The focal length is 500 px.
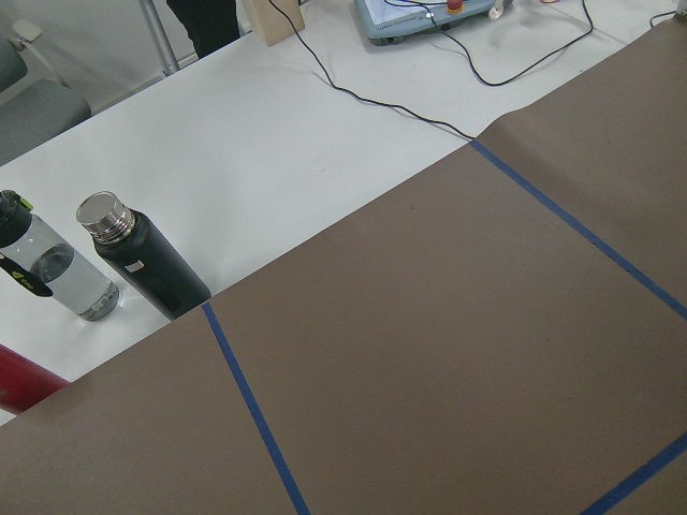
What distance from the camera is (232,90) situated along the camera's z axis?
1.019 m

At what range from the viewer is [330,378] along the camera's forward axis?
51.8cm

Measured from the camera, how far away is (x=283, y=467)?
1.567 feet

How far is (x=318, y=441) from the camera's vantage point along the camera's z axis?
484 millimetres

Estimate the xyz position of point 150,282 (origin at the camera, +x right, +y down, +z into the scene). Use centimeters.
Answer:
(-23.8, 2.8, 61.6)

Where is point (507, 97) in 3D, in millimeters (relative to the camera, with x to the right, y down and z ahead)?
(276, -276, 844)

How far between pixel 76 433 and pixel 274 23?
870 millimetres

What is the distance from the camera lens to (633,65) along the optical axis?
0.673 m

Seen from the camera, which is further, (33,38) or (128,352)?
(33,38)

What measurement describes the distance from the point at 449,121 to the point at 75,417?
689 millimetres

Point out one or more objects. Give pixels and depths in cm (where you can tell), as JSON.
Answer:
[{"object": "black bottle", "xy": [150, 268], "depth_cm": 60.0}, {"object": "clear bottle", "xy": [54, 278]}, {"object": "white bench", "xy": [322, 162], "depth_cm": 84.9}]

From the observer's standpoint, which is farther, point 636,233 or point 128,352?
point 128,352

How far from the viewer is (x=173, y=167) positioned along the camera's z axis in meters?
0.923

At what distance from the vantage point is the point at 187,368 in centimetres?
56.1

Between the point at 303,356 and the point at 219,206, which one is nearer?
the point at 303,356

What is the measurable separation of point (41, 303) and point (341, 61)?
698mm

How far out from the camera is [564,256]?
1.764 ft

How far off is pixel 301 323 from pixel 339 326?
0.148 feet
